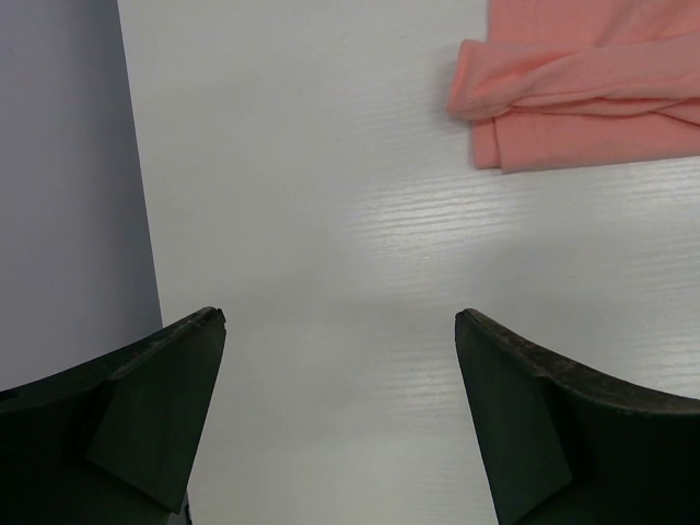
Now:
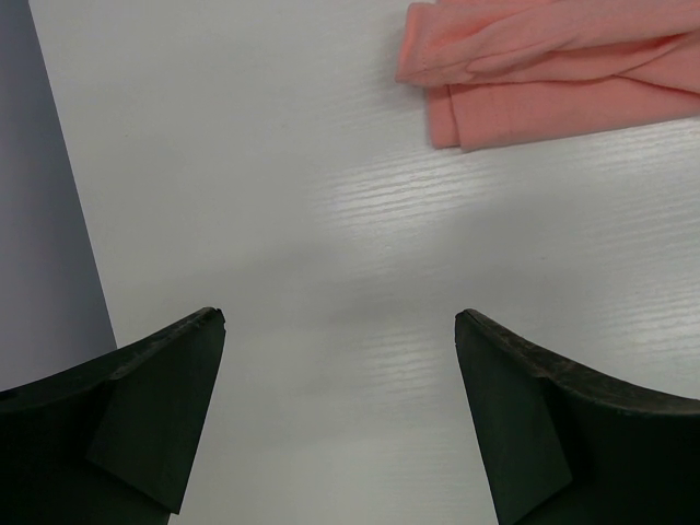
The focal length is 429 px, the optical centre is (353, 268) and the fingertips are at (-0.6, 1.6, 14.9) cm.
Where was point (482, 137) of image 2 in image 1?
[522, 161]
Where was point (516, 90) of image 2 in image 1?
[557, 120]
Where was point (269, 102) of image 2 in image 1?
[326, 117]
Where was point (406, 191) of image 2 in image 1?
[446, 207]
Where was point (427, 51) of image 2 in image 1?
[475, 92]
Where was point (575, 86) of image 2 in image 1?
[613, 120]
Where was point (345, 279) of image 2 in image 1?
[381, 285]
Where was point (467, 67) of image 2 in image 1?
[512, 103]
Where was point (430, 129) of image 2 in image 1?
[473, 151]
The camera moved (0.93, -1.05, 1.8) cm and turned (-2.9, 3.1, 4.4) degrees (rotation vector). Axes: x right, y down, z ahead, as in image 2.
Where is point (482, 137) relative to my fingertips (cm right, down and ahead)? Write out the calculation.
Same point in image 1: (522, 161)
Lens distortion: small
Without the rotation = (522, 161) rotated by (2.9, -3.1, -4.4) degrees = (489, 128)
Disparity in y = 128 - 137 = -9 px, too small to triangulate
Depth by eye ≈ 21.5 cm
Right of the camera = (x - centre x) · depth / focal length = (482 - 353) · 21.5 / 429 = 6.5 cm
Down from the camera = (y - centre y) · depth / focal length = (137 - 268) · 21.5 / 429 = -6.6 cm
From the fingertips = (right, down, depth) - fingertips = (6.5, -6.6, 21.5) - (-0.6, 1.6, 14.9) = (7.1, -8.2, 6.6) cm
If I closed now, would that point be between the fingertips? no
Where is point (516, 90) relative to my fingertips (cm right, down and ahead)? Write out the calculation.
Same point in image 1: (557, 120)
Lens distortion: small
Without the rotation = (557, 120) rotated by (2.9, -3.1, -4.4) degrees = (520, 85)
Disparity in y = 85 - 90 = -5 px, too small to triangulate
Depth by eye ≈ 20.8 cm
Right of the camera = (x - centre x) · depth / focal length = (516 - 353) · 20.8 / 429 = 7.9 cm
Down from the camera = (y - centre y) · depth / focal length = (90 - 268) · 20.8 / 429 = -8.6 cm
From the fingertips = (right, down, depth) - fingertips = (7.9, -8.6, 20.8) - (-0.6, 1.6, 14.9) = (8.5, -10.2, 5.9) cm
If I closed now, would that point be between the fingertips? no
